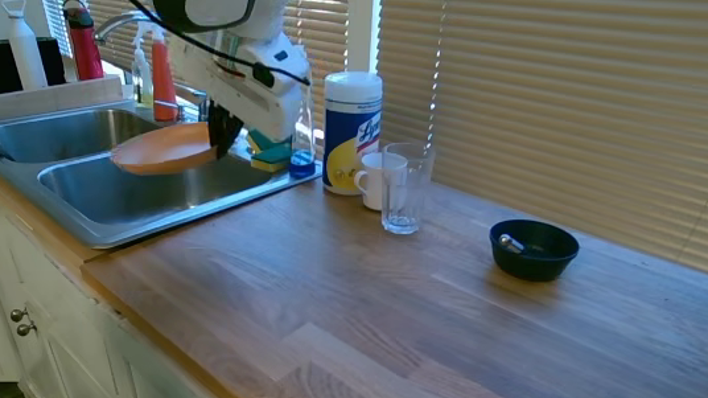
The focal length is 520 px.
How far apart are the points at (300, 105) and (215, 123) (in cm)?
14.1
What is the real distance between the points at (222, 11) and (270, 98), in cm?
13.4
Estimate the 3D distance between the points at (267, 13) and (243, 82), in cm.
9.9
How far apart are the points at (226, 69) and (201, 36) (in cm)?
5.7
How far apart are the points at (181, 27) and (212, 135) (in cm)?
23.0
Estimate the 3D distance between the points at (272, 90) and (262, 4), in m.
0.092
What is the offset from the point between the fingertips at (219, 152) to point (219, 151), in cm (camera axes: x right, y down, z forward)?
0.3, 0.2, -1.9
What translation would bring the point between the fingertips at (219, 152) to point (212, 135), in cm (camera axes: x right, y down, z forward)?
-0.6, -1.8, -2.9
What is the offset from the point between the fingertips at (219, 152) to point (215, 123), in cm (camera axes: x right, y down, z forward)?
0.3, -3.0, -4.8
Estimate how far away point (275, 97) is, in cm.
62.5
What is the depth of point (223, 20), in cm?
53.1
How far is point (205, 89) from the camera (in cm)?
69.2
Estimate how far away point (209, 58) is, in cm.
66.2
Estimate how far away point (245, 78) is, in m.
0.646
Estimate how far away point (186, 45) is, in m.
0.670
